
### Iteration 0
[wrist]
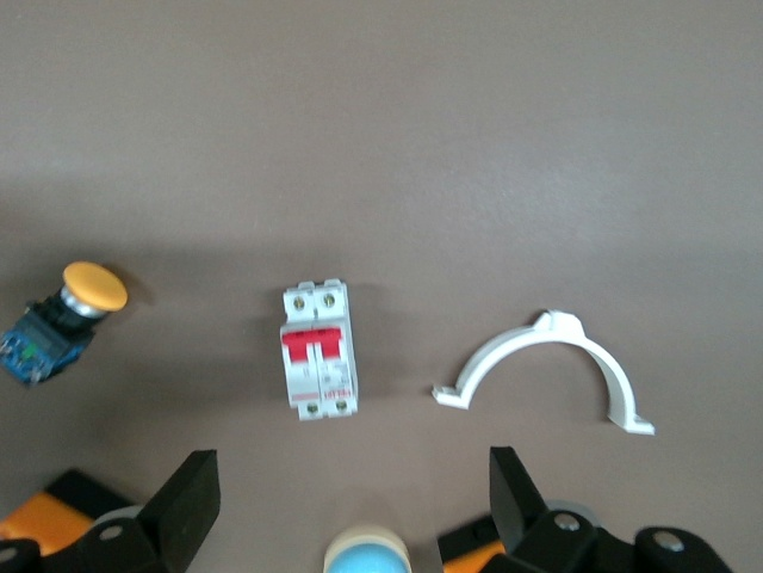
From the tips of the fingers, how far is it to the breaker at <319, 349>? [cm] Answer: 8.7

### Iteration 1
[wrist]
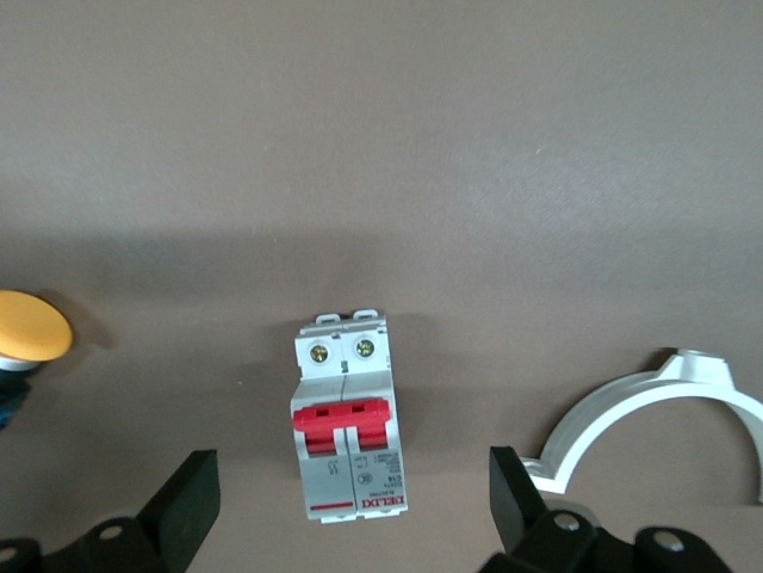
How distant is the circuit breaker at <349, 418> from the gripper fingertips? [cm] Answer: 2.7
